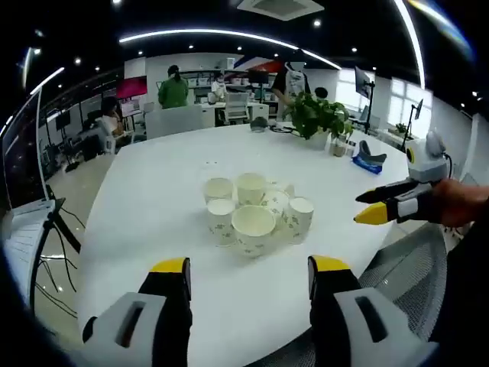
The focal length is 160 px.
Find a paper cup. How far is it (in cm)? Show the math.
Pixel: (252, 183)
Opposite edges: (238, 189), (265, 189)
Apparent size = 265 − 238 = 27 px
Physical size ≈ 6.2 cm
Distance = focal length × physical size ÷ apparent size = 160 × 6.2 ÷ 27 = 36.7 cm
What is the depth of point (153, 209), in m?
0.390
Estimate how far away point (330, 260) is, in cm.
9.2
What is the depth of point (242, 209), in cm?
29.0
